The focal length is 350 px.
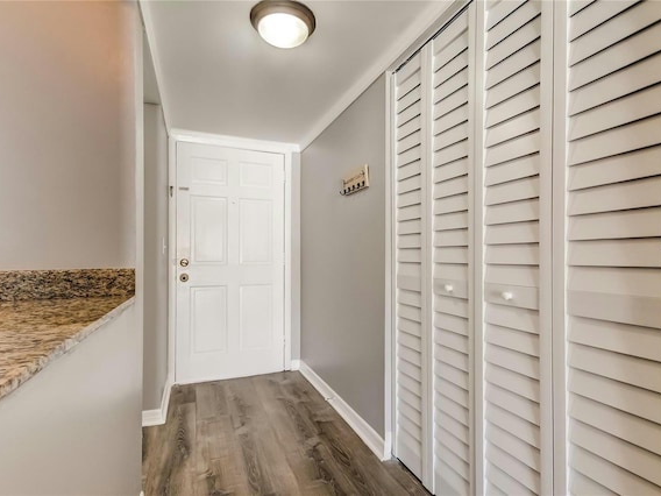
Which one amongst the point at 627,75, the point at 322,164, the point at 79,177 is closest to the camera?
the point at 627,75

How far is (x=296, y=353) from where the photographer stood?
341 centimetres

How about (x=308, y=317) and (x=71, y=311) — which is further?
(x=308, y=317)

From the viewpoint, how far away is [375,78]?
6.68 feet

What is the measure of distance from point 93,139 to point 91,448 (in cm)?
104

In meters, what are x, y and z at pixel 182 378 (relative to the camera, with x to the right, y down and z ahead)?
(-1.26, 1.11, 3.00)

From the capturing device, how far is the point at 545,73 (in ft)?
3.49

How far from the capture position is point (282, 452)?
198 centimetres

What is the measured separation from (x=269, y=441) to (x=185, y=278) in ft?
5.10

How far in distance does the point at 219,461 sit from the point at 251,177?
2.26 meters

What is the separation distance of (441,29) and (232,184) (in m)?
2.19

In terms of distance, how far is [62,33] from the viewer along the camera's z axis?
4.18 ft

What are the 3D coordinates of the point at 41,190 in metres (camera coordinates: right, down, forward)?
(-1.01, -0.20, 1.24)

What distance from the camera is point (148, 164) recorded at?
2.30m

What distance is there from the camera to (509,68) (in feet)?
3.93

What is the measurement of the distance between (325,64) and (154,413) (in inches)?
94.7

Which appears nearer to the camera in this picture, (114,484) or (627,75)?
(627,75)

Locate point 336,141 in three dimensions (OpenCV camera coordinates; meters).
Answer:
(0.05, -0.79, 2.61)

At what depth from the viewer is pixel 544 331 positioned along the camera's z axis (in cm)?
107

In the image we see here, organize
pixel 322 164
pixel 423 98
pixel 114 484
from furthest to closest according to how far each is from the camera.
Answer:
1. pixel 322 164
2. pixel 423 98
3. pixel 114 484

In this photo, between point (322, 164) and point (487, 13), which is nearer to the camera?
point (487, 13)

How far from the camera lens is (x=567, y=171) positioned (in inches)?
39.8

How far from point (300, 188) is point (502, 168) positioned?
7.76 feet
